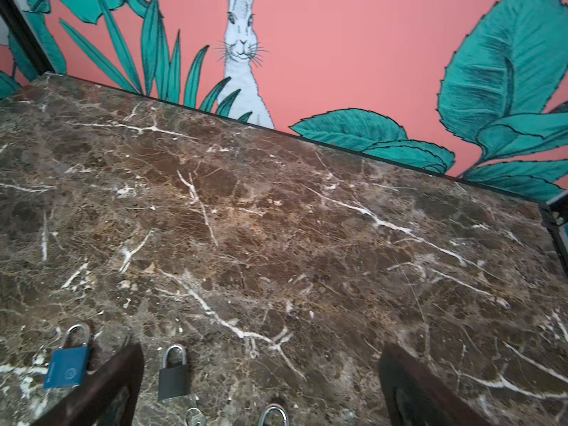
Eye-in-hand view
| estimated width of the padlock at (67, 366) | 0.041m |
| the padlock at (67, 366) z distance from camera | 0.260m |
